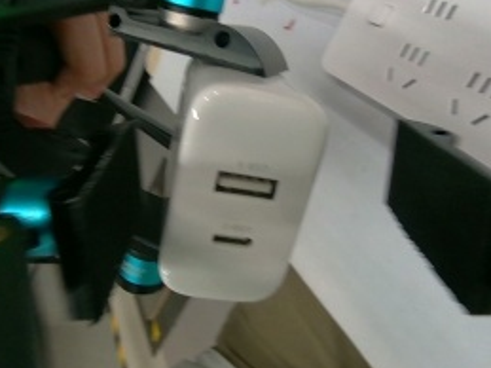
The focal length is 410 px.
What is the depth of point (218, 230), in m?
0.086
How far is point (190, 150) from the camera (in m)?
0.079
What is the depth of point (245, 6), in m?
0.399
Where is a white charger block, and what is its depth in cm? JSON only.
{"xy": [249, 145], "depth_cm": 7.9}
